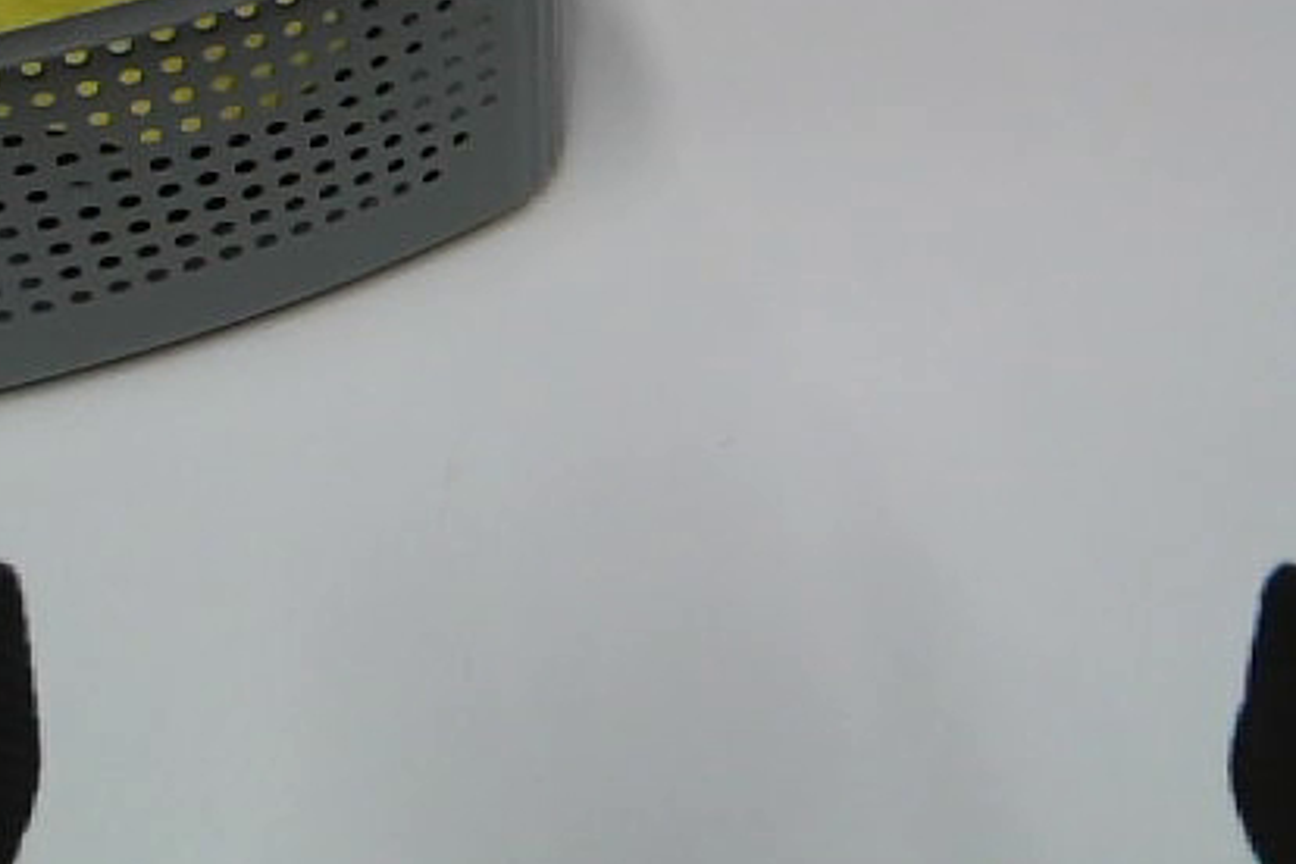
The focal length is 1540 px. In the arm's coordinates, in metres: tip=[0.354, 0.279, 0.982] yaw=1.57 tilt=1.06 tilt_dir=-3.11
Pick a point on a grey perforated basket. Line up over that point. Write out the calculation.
Grey perforated basket: at (217, 180)
Where the gripper would land: below the picture
Error right in the picture: about -0.117 m
Error up in the picture: about 0.219 m
Picture right, in the arm's axes = (cos(yaw), sin(yaw)) = (cos(1.57), sin(1.57)) = (0.001, 1.000)
Picture up, in the arm's axes = (-sin(yaw), cos(yaw)) = (-1.000, 0.001)
Move = error right * picture right + error up * picture up = -0.117 * (0.001, 1.000) + 0.219 * (-1.000, 0.001) = (-0.219, -0.117) m
Goal = tip + move = (0.354, 0.279) + (-0.219, -0.117) = (0.135, 0.162) m
Distance to move = sqrt((-0.219)^2 + (-0.117)^2) = 0.248 m
Lined up before moving (within 0.02 m)? 0.248 >= 0.02, so no
